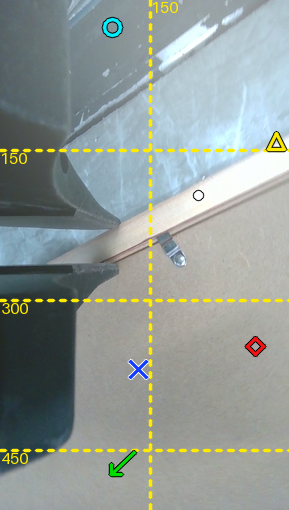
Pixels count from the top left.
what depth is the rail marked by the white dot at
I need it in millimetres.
131
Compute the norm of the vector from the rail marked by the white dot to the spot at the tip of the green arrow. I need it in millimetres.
182
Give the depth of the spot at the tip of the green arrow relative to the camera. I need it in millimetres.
167
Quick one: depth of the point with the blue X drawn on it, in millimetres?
157
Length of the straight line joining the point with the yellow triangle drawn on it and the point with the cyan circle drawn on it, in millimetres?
120
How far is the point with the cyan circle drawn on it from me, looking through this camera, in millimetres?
156
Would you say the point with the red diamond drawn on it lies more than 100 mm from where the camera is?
Yes.
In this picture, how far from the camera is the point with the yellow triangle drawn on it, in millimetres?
132
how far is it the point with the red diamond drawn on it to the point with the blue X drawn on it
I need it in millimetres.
69
